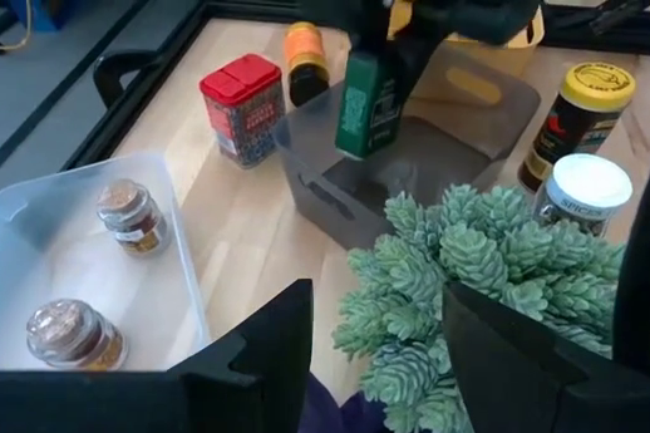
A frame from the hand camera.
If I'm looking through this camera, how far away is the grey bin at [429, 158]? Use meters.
Around 0.407 m.
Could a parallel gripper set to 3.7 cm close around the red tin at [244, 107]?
no
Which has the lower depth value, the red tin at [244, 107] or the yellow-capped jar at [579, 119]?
The yellow-capped jar is the nearer one.
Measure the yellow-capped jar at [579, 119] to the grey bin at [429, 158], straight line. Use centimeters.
I get 13.5 cm.
